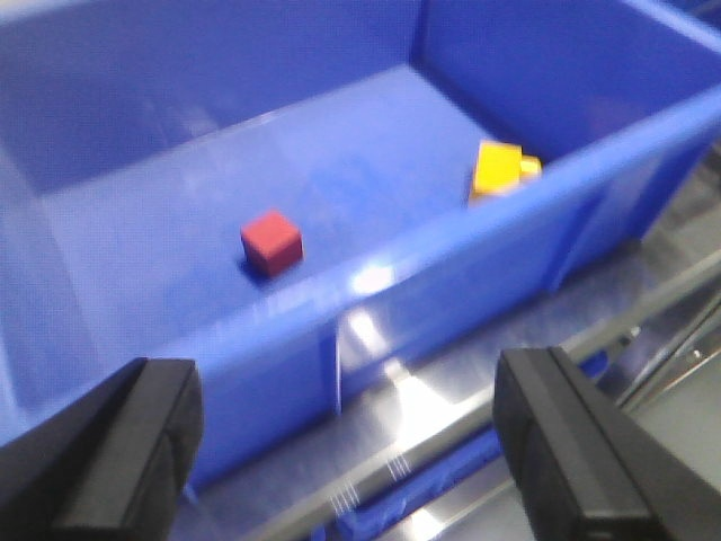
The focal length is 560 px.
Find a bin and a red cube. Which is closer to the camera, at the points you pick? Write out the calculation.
Bin: pixel (372, 282), depth ≈ 25.4 cm
Red cube: pixel (273, 241), depth ≈ 42.5 cm
Compare the depths: 25.4 < 42.5
Answer: bin
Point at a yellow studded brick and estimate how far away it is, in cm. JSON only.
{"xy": [501, 168], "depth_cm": 47.3}
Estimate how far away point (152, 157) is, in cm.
52.6
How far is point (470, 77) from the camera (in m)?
0.56
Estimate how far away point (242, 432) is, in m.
0.32
